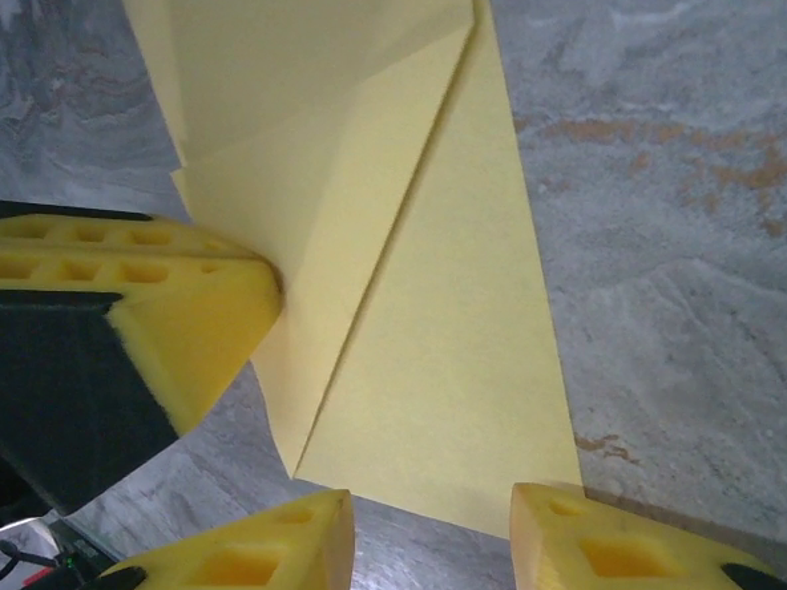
- I'm teleoperating. How do I nudge the gripper in its own frame to get to the paper at column 408, row 371? I need it in centimeters. Return JSON. Positive means right and up and forward.
- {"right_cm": -0.5, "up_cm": 1.3, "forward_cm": 2.8}
